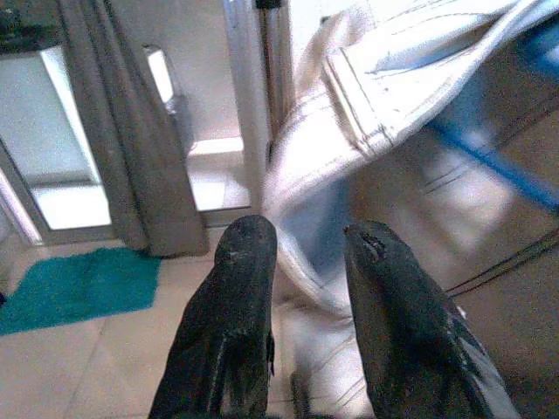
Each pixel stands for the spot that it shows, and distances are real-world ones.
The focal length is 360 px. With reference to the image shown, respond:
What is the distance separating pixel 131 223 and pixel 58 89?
45.9cm

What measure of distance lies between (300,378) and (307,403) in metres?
0.060

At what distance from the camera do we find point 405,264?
0.071 metres

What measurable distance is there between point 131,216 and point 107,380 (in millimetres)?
445

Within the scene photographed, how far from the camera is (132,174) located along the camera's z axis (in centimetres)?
98.9

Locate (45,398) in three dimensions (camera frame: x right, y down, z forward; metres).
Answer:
(-0.575, 0.458, 0.857)

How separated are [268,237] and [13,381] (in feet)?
3.743

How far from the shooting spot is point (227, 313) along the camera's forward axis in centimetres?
6.2

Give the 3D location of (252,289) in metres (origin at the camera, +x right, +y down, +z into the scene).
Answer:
(-0.006, 0.015, 0.067)

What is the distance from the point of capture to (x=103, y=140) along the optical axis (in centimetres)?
92.7

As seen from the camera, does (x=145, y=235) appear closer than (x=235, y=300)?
No

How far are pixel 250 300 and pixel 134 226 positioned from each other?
1.110 m

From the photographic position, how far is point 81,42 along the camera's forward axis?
2.677 ft

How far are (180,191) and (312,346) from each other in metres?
0.562

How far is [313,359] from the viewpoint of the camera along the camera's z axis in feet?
2.976

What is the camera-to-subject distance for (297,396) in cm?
82.9

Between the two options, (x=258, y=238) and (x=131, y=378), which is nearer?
(x=258, y=238)

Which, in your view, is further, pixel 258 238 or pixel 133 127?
pixel 133 127

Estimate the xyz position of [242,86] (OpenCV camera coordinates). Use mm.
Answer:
(-121, -367, 1057)

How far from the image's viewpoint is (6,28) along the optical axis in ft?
3.140

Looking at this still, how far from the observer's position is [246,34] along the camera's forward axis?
37.91 inches
